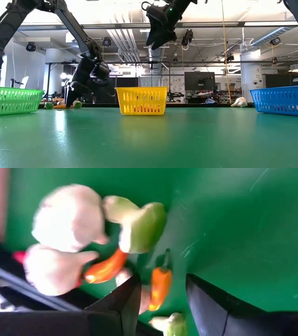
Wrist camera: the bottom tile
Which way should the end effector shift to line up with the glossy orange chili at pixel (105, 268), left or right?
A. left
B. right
A. left
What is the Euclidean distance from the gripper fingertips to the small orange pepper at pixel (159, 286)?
7 mm
